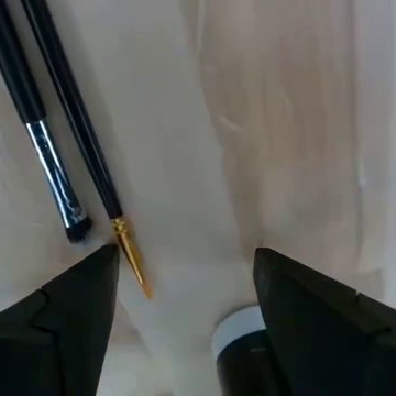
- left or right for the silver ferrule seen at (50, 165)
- left
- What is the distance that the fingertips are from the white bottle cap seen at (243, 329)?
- 0.034m
